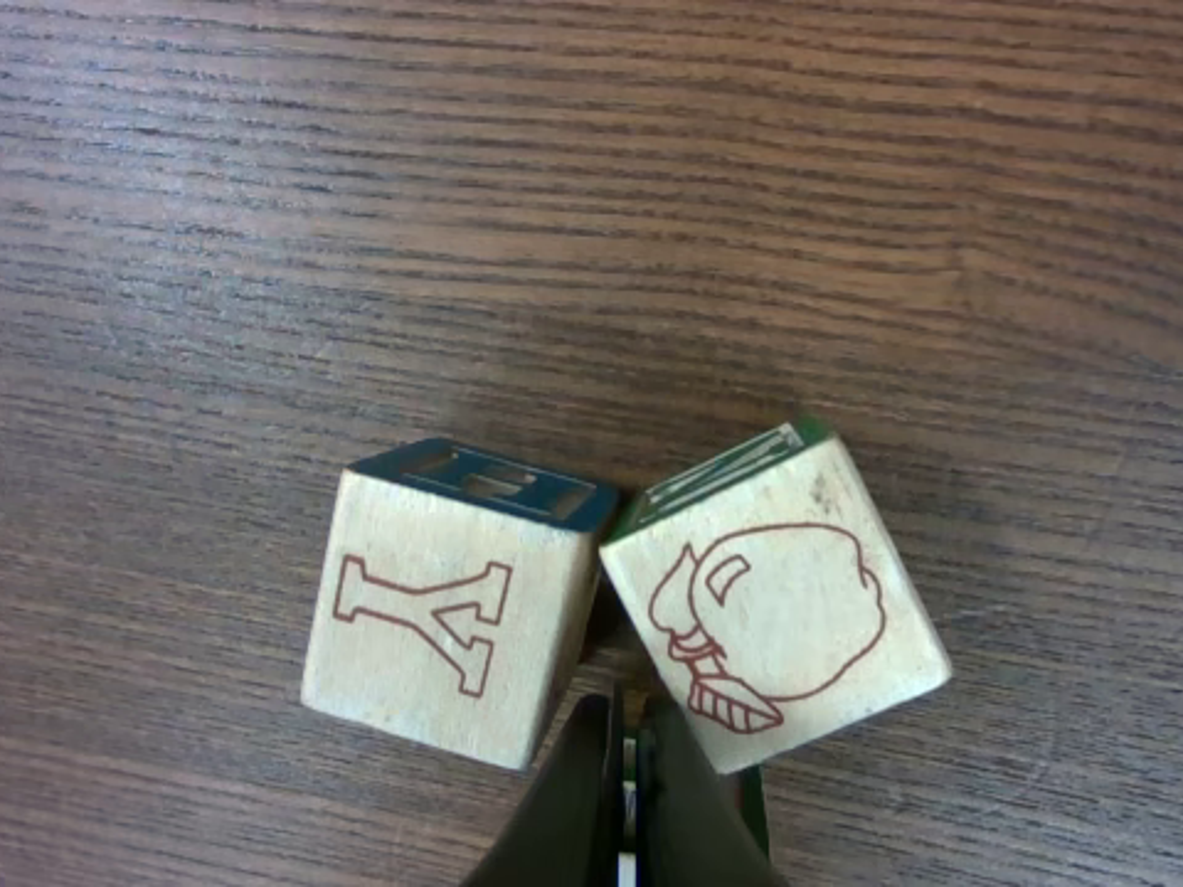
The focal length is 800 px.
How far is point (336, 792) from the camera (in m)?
0.130
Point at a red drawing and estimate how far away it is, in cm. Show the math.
Position in the image: (765, 651)
Endpoints: (676, 660), (870, 574)
Size in the image = √((870 - 676)² + (660 - 574)²) = 212 px
Actual size ≈ 2.3 cm
Depth = focal length · actual size / size in the image = 800 · 2.3 / 212 = 8.7 cm
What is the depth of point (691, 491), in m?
0.095
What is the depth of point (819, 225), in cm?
10.9
